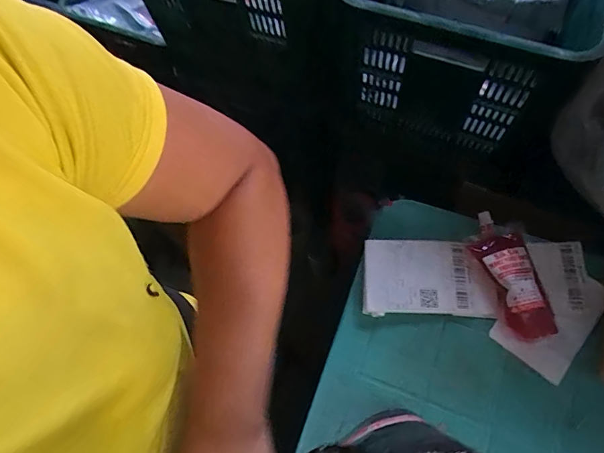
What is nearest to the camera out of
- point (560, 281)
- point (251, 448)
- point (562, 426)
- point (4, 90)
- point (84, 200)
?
point (4, 90)

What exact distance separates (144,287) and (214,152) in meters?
0.119

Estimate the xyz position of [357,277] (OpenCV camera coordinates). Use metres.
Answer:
(0.078, 0.071, 0.560)

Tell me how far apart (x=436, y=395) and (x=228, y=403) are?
13.10 inches

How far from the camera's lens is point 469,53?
523 mm

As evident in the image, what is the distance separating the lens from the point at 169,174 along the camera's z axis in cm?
29.1

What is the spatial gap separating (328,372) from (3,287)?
0.447 meters

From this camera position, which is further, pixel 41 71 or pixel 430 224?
pixel 430 224

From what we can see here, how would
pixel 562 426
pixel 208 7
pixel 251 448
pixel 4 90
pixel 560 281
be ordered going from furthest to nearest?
pixel 208 7, pixel 560 281, pixel 562 426, pixel 251 448, pixel 4 90

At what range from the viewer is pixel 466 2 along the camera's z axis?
2.438ft

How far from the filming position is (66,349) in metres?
0.176

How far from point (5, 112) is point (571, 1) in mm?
776

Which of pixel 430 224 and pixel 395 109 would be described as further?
pixel 395 109

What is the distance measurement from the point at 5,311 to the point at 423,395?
48.0cm

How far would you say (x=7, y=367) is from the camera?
16.0 centimetres

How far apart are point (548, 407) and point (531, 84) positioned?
16.28 inches

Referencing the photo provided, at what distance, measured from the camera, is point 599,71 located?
466 millimetres

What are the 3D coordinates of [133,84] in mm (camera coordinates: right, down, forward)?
(-90, -77, 222)

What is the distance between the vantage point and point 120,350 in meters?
0.195

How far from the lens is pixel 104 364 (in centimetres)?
18.8

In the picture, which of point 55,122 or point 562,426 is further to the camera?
point 562,426

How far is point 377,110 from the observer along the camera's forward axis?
702mm

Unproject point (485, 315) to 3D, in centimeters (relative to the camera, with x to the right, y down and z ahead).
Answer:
(24.7, 12.0, 53.5)
